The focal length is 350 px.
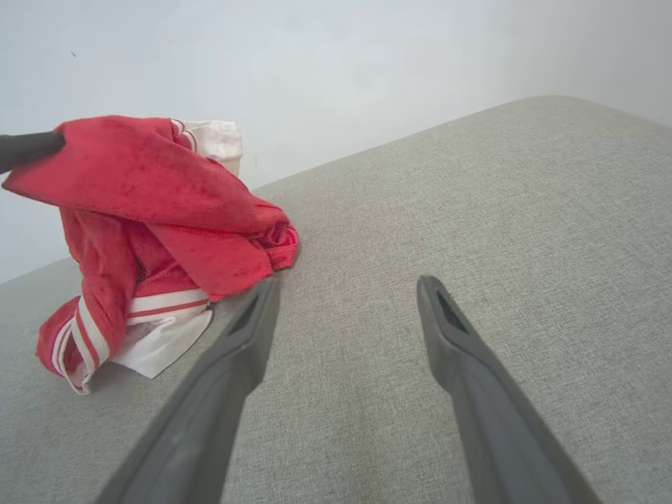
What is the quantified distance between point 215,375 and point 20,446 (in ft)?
0.933

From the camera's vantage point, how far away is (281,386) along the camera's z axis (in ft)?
0.683

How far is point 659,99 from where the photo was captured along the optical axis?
2.050 ft

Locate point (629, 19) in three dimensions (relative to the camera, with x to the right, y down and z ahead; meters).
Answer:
(0.505, -0.403, 0.555)

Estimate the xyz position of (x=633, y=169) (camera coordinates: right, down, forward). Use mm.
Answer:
(241, -68, 259)

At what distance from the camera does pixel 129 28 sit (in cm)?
54.6

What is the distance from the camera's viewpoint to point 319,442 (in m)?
0.177

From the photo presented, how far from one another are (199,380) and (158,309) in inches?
7.61

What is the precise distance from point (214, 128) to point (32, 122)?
0.560 m

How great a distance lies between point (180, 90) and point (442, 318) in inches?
25.44

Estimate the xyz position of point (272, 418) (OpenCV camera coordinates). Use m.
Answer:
(-0.037, 0.098, 0.196)

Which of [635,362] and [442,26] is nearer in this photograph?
[635,362]

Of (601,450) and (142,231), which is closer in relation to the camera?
(601,450)

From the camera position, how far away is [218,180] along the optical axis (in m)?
0.229

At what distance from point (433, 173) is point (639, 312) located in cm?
21.9

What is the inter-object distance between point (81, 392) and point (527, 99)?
617mm

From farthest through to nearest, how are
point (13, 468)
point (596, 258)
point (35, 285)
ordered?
point (35, 285), point (13, 468), point (596, 258)

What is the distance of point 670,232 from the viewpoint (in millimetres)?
198

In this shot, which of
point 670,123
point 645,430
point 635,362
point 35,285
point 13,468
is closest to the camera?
point 645,430

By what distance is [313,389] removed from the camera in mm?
200

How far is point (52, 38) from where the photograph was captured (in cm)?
54.6

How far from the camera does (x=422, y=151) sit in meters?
0.403

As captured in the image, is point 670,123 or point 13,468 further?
point 670,123
